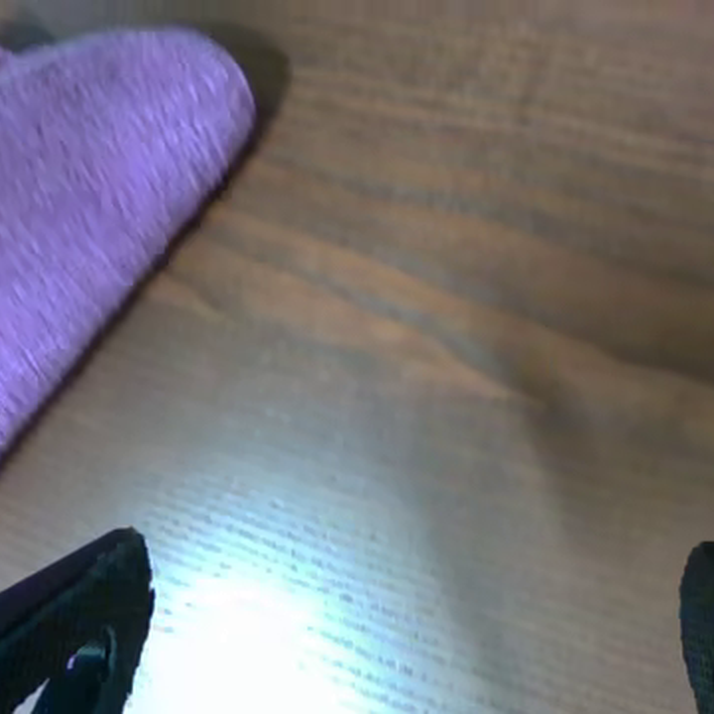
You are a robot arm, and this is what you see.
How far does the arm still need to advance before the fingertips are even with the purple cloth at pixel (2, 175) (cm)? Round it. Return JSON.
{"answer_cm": 12}

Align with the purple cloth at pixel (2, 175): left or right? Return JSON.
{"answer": "left"}

